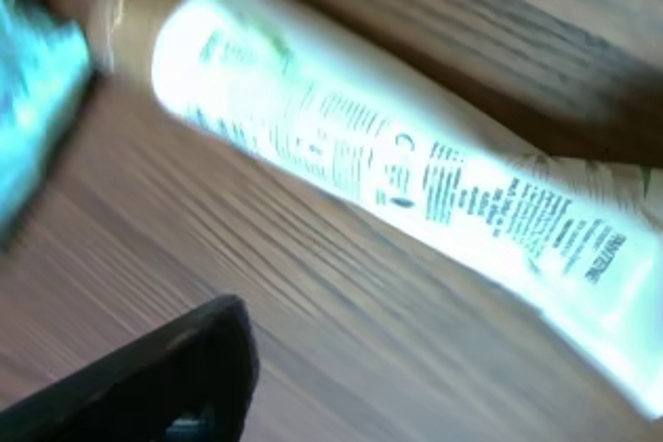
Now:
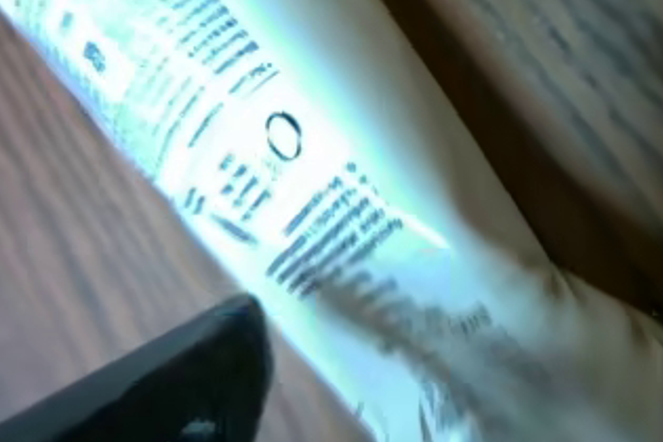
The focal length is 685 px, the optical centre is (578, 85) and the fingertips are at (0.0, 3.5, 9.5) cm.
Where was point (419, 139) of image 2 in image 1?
[459, 123]
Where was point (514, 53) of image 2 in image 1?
[498, 69]
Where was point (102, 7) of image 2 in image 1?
[310, 128]
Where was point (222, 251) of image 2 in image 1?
[403, 221]
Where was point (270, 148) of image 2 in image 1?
[401, 152]
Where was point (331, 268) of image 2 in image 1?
[449, 195]
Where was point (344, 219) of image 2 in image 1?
[442, 168]
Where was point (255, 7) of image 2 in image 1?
[371, 97]
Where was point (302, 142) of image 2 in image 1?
[412, 143]
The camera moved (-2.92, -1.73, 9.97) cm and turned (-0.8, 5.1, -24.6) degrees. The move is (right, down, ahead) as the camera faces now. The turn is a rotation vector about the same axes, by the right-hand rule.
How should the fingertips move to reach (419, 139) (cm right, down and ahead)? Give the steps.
In image 1: (459, 123)
Lens distortion: small
Without the rotation = (459, 123) rotated by (0.8, -5.1, 24.6) degrees = (394, 47)
Shift in y = 47 - 139 = -92 px
Pixels from centre = 47 - 85 = -38 px
Depth = (focal length * move down - pixels from centre * move ahead) / shift = (685 * (-1.73) - (-38) * 9.97) / (-92) = (-1185.05 - (-378.86)) / (-92) = -806.19 / (-92) = 8.8 cm
Right of the camera = (x - centre x) * depth / focal length = (419 - 578) * 8.8 / 685 = -2.0 cm
Down from the camera = (y - centre y) * depth / focal length = (139 - 85) * 8.8 / 685 = 0.7 cm
Offset = (right, down, depth) - fingertips = (-2.0, 0.7, 8.8) - (0.0, 3.5, 9.5) = (-2.0, -2.8, -0.7) cm
Between the fingers? no
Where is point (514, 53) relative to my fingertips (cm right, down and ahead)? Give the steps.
In image 1: (498, 69)
Lens distortion: small
Without the rotation = (498, 69) rotated by (0.8, -5.1, 24.6) degrees = (453, 14)
Shift in x = 453 - 514 = -61 px
Pixels from centre = 453 - 578 = -125 px
Depth = (focal length * move right - pixels from centre * move ahead) / shift = (685 * (-2.92) - (-125) * 9.97) / (-61) = (-2000.2 - (-1246.25)) / (-61) = -753.95 / (-61) = 12.4 cm
Right of the camera = (x - centre x) * depth / focal length = (514 - 578) * 12.4 / 685 = -1.2 cm
Down from the camera = (y - centre y) * depth / focal length = (53 - 85) * 12.4 / 685 = -0.6 cm
Offset = (right, down, depth) - fingertips = (-1.2, -0.6, 12.4) - (0.0, 3.5, 9.5) = (-1.2, -4.1, 2.9) cm
Between the fingers? no
